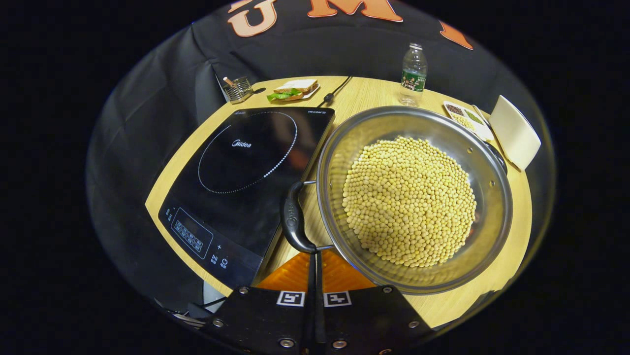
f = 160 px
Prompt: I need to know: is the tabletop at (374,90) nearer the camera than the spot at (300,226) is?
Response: Nope.

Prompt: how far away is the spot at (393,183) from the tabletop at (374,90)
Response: I get 14.9 in.

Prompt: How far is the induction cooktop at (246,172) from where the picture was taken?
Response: Estimated at 8.1 in.

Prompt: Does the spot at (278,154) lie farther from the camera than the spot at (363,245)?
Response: Yep.

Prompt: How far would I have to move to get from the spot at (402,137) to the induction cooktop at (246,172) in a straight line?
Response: ~10.1 in

